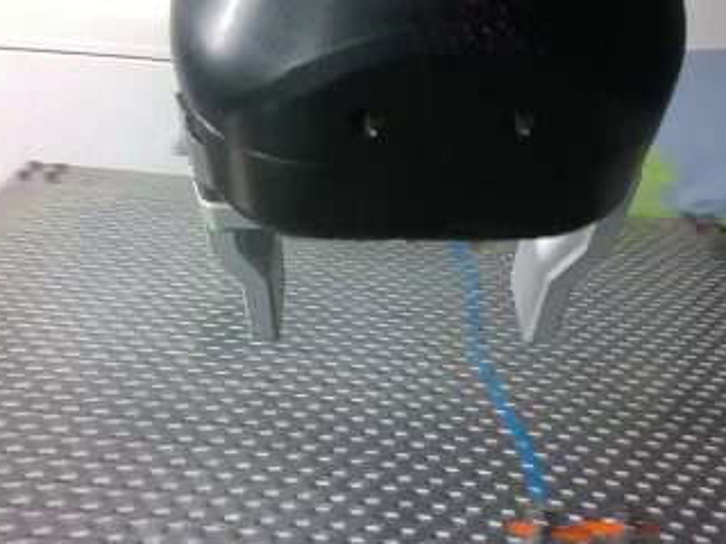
### is the camera less than 60 centimetres away from the point at (114, 502)
Write 1 for yes and 0 for no.
1

### Find the distance between the point at (649, 345) and the camera. I need it in cm.
57.7 centimetres

### how far past the point at (55, 411) is the point at (39, 300), depth-wise
I need it in cm.
11.4 centimetres

### How far from the point at (114, 502) is the point at (289, 474), in cm?
10.1 centimetres

### Tell me how much more distant the point at (488, 316) is than the point at (35, 481). I need it in cm.
19.8 centimetres

### Tell me how far into the scene the point at (289, 474) sits, measured from the camera. I need it in cm.
41.8 centimetres

### How far would I have to move to get from the point at (55, 411) to the point at (35, 481) in a straight line, in cm?
6.2 centimetres

